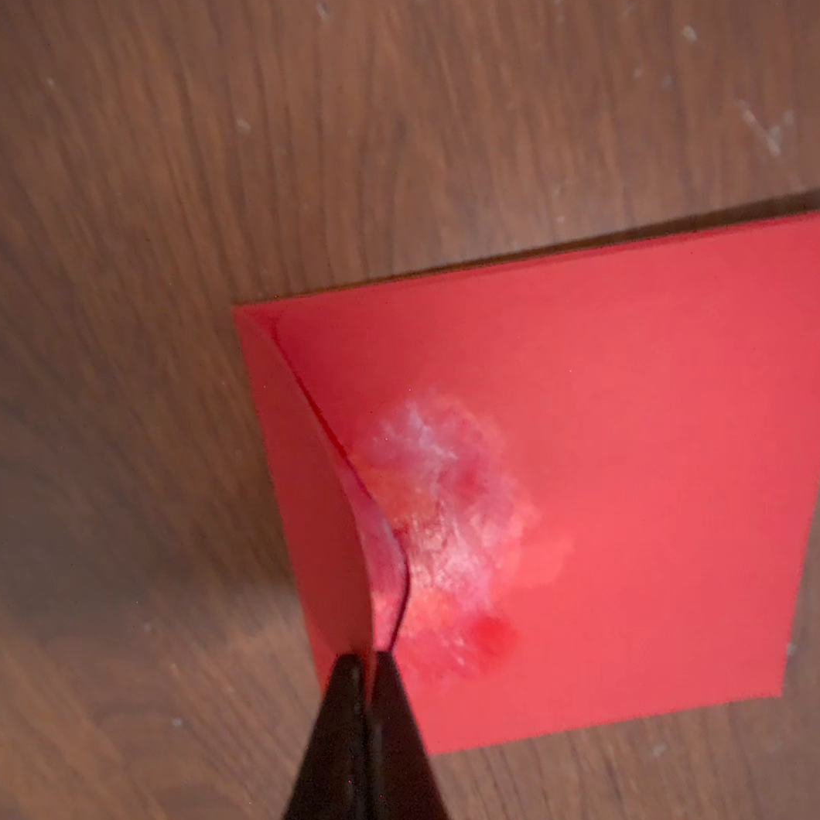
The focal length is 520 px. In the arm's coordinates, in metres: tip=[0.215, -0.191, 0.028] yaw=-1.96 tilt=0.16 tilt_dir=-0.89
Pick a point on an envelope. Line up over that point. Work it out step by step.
Envelope: at (641, 459)
Where the gripper would land: (361, 588)
Gap right in the image ≈ 0.056 m
Gap up in the image ≈ 0.029 m
Image right, in the arm's axes = (cos(yaw), sin(yaw)) = (cos(-1.96), sin(-1.96)) = (-0.379, -0.925)
Image up, in the arm's axes = (-sin(yaw), cos(yaw)) = (0.925, -0.379)
Move = gap right × image right + gap up × image up = 0.056 × (-0.379, -0.925) + 0.029 × (0.925, -0.379) = (0.006, -0.063) m
New position = tip + move = (0.215, -0.191) + (0.006, -0.063) = (0.221, -0.254) m
Distance to move = √(0.006² + (-0.063)²) = 0.063 m
Lined up already (within 0.02 m)? 0.063 ≥ 0.02, so no
